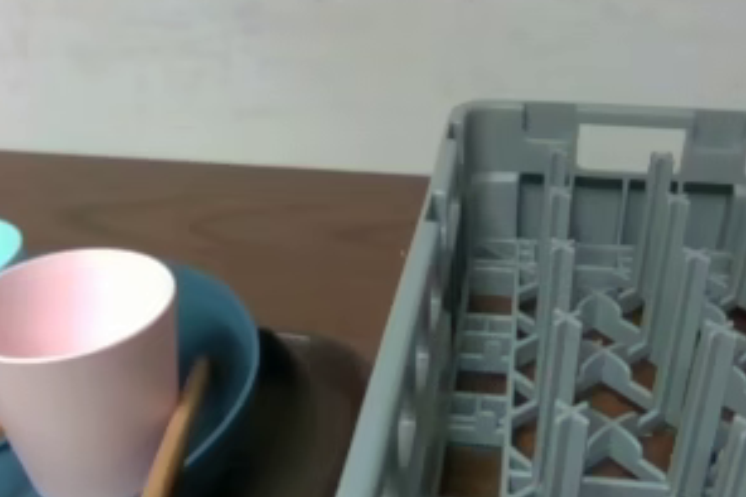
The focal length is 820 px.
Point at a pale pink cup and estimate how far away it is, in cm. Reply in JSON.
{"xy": [69, 321], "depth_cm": 32.8}
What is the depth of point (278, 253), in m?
0.517
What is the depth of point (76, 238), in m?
0.536
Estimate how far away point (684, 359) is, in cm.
36.6
